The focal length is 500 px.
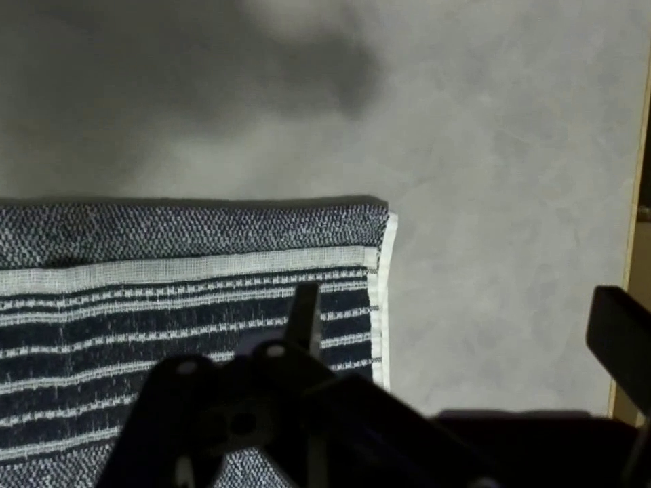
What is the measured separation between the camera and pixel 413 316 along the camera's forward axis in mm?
372

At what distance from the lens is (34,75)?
28.6 cm

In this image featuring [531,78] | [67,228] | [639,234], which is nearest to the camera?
[67,228]

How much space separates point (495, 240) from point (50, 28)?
324mm

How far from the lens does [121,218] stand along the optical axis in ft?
0.964

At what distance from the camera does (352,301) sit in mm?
338

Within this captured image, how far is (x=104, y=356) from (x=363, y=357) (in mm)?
161

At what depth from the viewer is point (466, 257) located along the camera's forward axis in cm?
38.2

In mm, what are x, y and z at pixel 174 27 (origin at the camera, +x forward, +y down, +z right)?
(304, -129, -89)

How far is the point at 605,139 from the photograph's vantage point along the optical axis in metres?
0.412

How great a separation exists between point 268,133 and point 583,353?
0.335 metres

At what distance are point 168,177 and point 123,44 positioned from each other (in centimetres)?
7.8

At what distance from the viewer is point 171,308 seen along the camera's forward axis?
30.4cm

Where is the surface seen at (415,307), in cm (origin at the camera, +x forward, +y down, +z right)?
(37.2, 4.8, 6.8)

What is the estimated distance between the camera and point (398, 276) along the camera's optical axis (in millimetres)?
364

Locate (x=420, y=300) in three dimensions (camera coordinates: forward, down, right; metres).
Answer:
(0.373, 0.043, 0.072)

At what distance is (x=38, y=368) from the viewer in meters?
0.289

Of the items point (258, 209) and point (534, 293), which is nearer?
point (258, 209)

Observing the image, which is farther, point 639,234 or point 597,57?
point 639,234

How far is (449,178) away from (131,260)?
225 mm

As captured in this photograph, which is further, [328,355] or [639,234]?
[639,234]

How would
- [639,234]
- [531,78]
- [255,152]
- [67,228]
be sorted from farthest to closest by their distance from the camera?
[639,234] > [531,78] > [255,152] > [67,228]

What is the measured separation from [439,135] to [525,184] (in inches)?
3.47
